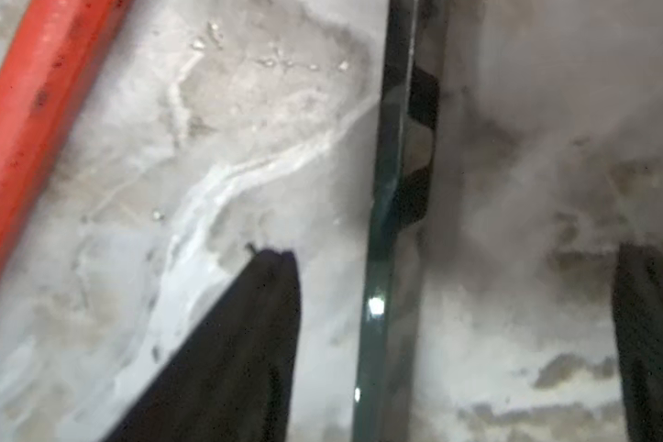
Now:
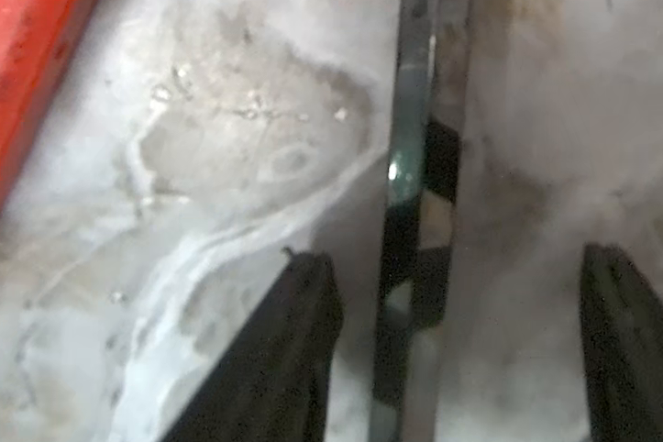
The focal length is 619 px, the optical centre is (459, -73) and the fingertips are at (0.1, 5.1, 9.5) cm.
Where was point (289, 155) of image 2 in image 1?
[300, 99]
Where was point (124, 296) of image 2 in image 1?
[162, 216]
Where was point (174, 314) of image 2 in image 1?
[202, 233]
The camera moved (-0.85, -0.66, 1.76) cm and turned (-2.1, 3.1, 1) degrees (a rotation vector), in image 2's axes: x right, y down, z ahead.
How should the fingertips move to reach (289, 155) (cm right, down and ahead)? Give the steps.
Match in image 1: (300, 99)
Lens distortion: small
Without the rotation = (300, 99) rotated by (2.1, -3.1, -1) degrees = (268, 80)
Parallax in y = 80 − 155 = -75 px
Pixels from centre = 80 − (-73) = 153 px
Depth = (focal length × move down − pixels from centre × move ahead) / parallax = (619 × (-0.66) − 153 × 1.76) / (-75) = (-408.54 − 269.28) / (-75) = -677.82 / (-75) = 9.0 cm
Right of the camera ≈ -2.5 cm
Down from the camera ≈ 3.1 cm
Offset = (right, down, depth) − fingertips = (-2.5, 3.1, 9.0) − (0.1, 5.1, 9.5) = (-2.6, -2.0, -0.5) cm
Between the fingers? no
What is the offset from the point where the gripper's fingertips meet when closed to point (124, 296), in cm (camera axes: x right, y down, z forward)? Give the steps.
Match in image 1: (162, 216)
Lens distortion: small
Without the rotation = (162, 216) rotated by (2.1, -3.1, -1) degrees = (130, 202)
Parallax in y = 202 − 296 = -94 px
Pixels from centre = 202 − (-73) = 275 px
Depth = (focal length × move down − pixels from centre × move ahead) / parallax = (619 × (-0.66) − 275 × 1.76) / (-94) = (-408.54 − 484) / (-94) = -892.54 / (-94) = 9.5 cm
Right of the camera ≈ -5.2 cm
Down from the camera ≈ 5.3 cm
Offset = (right, down, depth) − fingertips = (-5.2, 5.3, 9.5) − (0.1, 5.1, 9.5) = (-5.3, 0.2, 0.0) cm
Between the fingers? no
